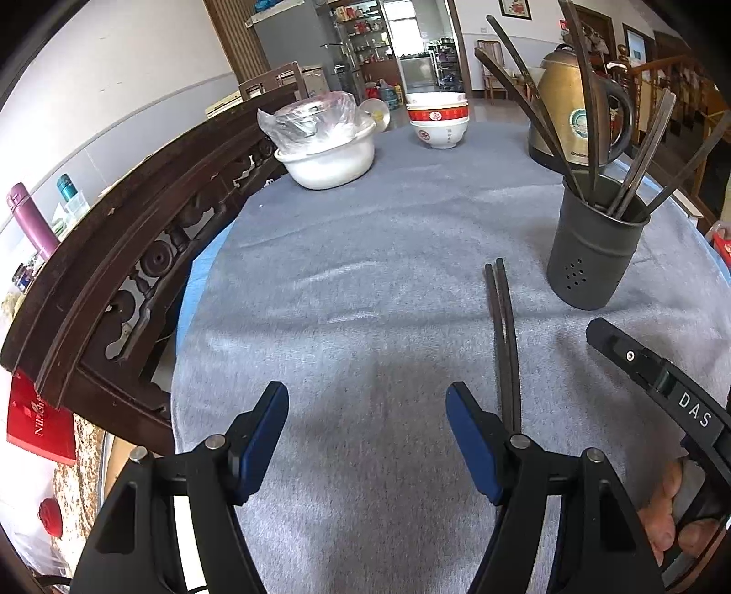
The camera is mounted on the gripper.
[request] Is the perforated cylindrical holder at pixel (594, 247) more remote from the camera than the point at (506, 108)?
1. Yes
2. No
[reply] 2
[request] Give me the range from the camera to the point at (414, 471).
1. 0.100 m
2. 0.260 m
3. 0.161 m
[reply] 3
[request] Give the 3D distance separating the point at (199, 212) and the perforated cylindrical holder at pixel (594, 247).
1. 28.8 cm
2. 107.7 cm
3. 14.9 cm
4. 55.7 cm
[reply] 4
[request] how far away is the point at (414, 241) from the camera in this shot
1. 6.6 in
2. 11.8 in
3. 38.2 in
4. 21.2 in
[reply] 2
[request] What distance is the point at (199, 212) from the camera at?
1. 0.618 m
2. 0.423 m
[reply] 2
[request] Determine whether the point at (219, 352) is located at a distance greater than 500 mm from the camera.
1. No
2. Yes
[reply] 1
